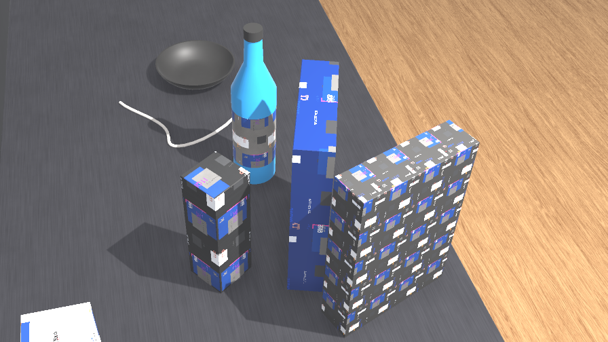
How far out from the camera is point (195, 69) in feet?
4.921

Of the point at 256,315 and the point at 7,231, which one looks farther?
the point at 7,231

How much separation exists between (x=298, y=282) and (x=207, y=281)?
0.463 feet

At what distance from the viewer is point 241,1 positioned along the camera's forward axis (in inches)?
67.71

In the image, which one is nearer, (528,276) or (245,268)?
(245,268)

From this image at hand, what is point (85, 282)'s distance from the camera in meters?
1.087

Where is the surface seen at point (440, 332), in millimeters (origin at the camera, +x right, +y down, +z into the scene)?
(205, 241, 1048)

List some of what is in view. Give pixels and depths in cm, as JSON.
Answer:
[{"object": "bottle", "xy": [254, 110], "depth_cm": 114.5}, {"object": "box", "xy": [218, 220], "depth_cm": 97.1}]

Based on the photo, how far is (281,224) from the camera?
1191 millimetres

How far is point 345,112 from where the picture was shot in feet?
4.657

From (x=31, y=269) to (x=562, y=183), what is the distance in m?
1.715

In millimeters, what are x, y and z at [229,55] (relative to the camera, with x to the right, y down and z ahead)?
(-158, -246, 1491)

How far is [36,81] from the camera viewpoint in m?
1.454

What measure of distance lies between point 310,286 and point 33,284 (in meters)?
0.427

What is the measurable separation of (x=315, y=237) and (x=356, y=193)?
0.176 m

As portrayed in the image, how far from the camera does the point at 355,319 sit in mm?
1019

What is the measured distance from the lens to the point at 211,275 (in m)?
1.072

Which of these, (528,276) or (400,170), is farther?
(528,276)
